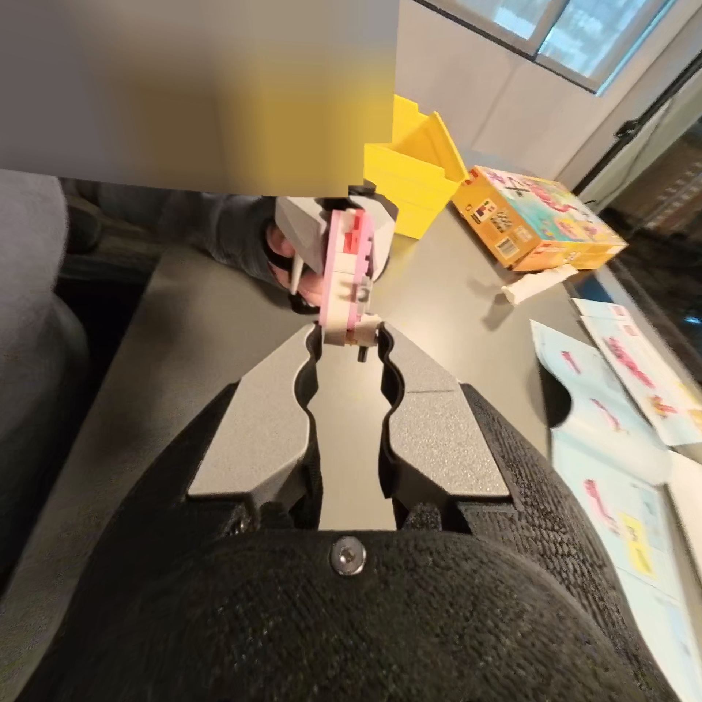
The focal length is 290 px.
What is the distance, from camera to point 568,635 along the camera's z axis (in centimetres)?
4.1

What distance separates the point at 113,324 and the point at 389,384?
35.6 centimetres

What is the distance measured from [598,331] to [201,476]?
562mm

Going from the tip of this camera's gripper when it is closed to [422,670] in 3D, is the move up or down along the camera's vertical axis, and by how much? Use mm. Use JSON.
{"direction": "down", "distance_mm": 56}

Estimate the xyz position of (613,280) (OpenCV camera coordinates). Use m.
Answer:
(0.525, -0.141, 0.589)

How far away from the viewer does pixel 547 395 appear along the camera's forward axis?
342 mm

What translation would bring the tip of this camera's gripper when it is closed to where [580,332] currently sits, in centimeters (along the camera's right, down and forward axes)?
(34.2, -1.3, 28.6)

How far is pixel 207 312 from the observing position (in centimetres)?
26.3

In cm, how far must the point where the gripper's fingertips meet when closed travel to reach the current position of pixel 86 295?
35.8

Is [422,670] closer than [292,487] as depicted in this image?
Yes

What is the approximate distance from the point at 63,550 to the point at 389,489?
0.193 meters

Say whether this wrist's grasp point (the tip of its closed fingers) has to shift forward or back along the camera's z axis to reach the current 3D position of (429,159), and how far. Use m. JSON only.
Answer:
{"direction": "forward", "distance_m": 0.302}

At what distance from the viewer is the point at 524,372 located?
0.351 meters

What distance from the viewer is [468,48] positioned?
87.56 inches

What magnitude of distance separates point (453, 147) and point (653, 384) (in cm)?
43.6

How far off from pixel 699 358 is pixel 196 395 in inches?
127.61

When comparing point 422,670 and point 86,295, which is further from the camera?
point 86,295

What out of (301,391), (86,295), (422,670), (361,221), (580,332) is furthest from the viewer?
(580,332)

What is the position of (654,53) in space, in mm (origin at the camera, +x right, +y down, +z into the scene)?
(2381, -2333, 2310)

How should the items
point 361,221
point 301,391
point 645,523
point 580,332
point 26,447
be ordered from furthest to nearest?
point 580,332 > point 645,523 > point 26,447 > point 361,221 > point 301,391

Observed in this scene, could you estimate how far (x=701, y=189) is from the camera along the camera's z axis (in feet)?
8.689

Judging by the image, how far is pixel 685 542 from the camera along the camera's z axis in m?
0.289

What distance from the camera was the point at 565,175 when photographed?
2948 millimetres

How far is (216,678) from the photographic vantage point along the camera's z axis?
0.126ft

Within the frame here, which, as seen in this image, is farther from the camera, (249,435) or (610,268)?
(610,268)

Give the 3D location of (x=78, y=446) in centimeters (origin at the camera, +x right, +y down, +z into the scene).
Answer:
(-16.9, 5.9, 18.3)

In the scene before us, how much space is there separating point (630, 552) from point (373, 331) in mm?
328
